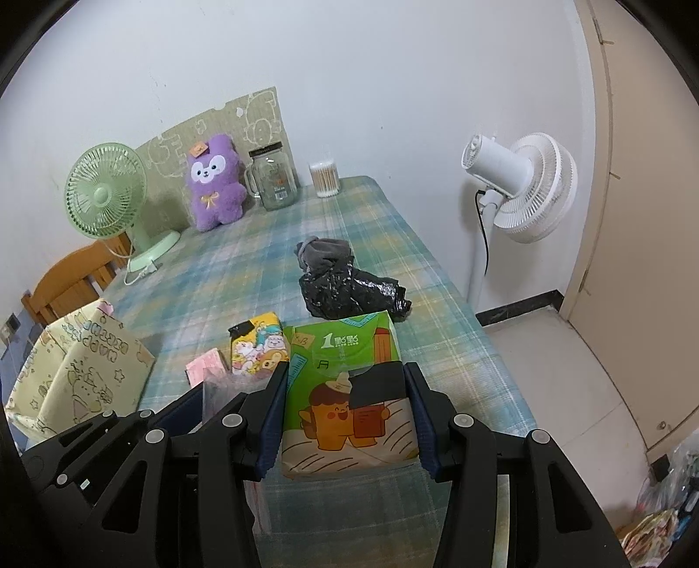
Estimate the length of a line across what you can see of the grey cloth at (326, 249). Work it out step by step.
True span ≈ 5.8 cm
Edges: (299, 263), (344, 240)
Span in pixels = √((344 − 299)² + (263 − 240)²) = 51 px
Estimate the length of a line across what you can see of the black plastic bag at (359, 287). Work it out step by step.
True span ≈ 9.6 cm
Edges: (300, 287), (403, 287)
Span in pixels = 403 − 300 = 103 px
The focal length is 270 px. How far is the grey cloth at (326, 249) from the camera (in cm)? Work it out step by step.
Distance from the camera = focal length × true span ÷ span in pixels = 270 × 5.8 ÷ 51 = 30.7 cm
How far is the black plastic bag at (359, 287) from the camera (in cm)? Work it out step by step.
Distance from the camera = focal length × true span ÷ span in pixels = 270 × 9.6 ÷ 103 = 25.2 cm
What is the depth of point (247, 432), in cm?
7.2
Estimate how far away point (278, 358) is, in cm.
19.3
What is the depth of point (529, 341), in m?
0.968
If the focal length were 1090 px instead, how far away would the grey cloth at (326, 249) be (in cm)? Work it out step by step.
Distance from the camera = focal length × true span ÷ span in pixels = 1090 × 5.8 ÷ 51 = 124.0 cm
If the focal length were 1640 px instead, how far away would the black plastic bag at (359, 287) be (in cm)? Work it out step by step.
Distance from the camera = focal length × true span ÷ span in pixels = 1640 × 9.6 ÷ 103 = 152.9 cm
